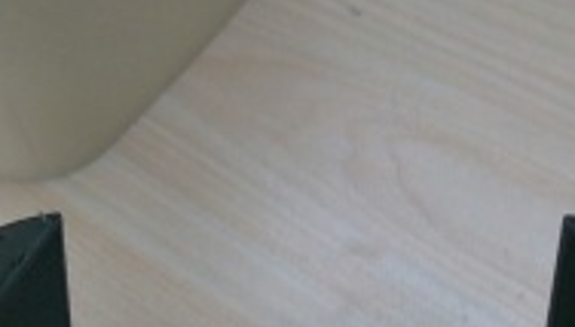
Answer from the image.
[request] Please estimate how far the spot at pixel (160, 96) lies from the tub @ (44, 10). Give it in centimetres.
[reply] Just about 6.2 centimetres.
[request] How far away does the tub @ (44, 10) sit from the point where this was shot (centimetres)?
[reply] Somewhere near 14.0 centimetres.
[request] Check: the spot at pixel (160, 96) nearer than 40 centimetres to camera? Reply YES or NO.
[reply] YES
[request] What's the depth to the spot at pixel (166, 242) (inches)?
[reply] About 6.8 inches.
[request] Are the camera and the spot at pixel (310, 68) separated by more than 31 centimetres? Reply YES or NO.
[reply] NO
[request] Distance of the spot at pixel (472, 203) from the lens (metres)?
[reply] Maybe 0.184 metres.
